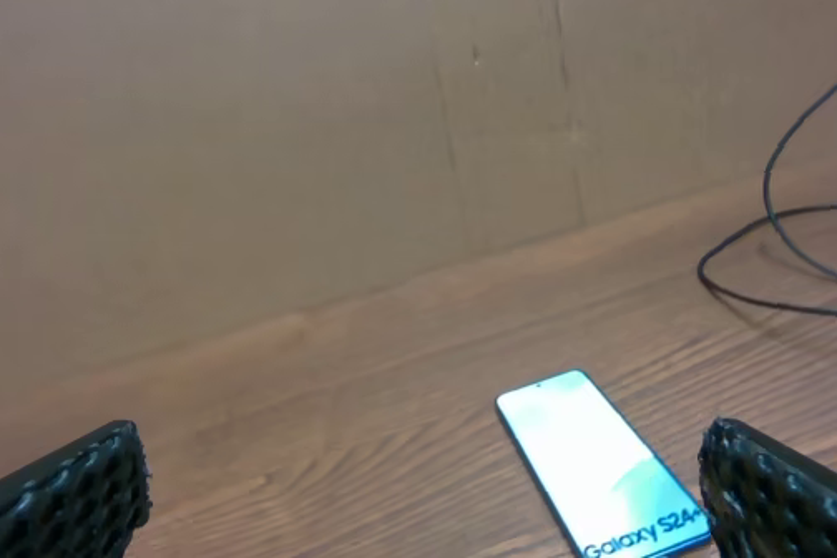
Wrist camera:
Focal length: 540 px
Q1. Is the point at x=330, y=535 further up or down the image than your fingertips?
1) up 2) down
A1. 2

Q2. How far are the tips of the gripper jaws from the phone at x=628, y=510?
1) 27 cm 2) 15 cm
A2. 1

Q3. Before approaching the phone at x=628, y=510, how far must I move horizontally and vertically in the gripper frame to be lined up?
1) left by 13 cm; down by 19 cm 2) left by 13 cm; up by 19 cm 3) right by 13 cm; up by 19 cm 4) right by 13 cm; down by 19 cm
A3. 4

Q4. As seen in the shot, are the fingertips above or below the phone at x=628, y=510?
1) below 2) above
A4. 2

